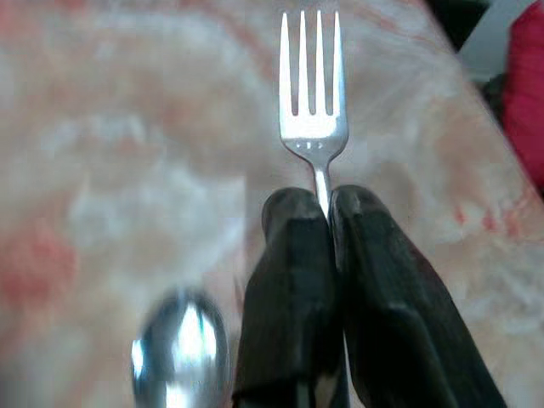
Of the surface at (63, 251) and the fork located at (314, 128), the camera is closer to the fork located at (314, 128).
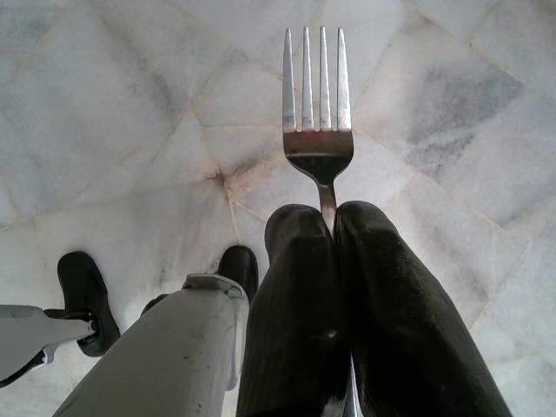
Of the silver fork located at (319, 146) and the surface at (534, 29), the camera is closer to the silver fork located at (319, 146).
